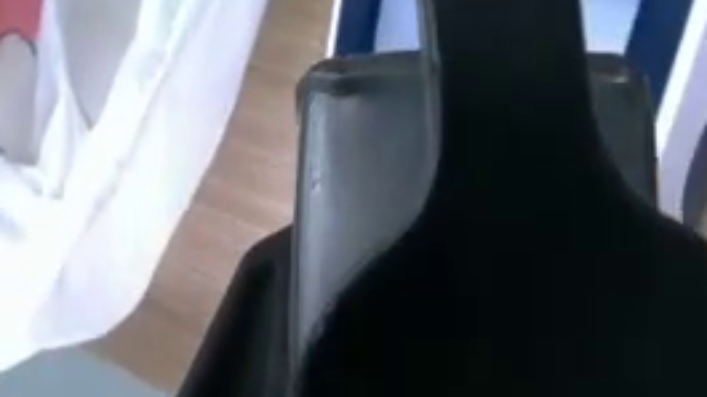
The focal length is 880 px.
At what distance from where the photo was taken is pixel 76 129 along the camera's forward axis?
1.176 feet

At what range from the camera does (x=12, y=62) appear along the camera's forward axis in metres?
0.376

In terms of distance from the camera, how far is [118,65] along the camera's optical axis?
36.3 centimetres

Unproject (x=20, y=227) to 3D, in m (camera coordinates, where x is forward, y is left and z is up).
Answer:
(0.343, 0.130, -0.012)

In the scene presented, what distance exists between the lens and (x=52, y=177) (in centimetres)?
35.6

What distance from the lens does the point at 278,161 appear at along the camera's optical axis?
1.016 feet

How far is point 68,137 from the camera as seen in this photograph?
0.358 metres

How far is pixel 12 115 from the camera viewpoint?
370 mm

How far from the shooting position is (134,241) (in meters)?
0.302

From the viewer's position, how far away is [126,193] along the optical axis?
11.46 inches
